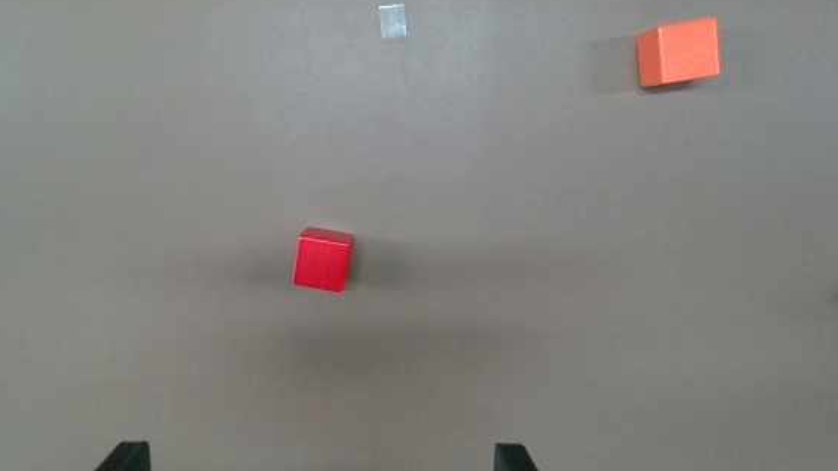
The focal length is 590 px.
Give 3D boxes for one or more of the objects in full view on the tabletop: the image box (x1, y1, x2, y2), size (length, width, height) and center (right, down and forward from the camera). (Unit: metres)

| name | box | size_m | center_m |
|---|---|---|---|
| orange block | [636, 17, 721, 87] | [0.060, 0.051, 0.040] | [0.228, -0.163, 0.549] |
| red cube | [293, 227, 355, 292] | [0.054, 0.050, 0.050] | [-0.090, 0.020, 0.562] |

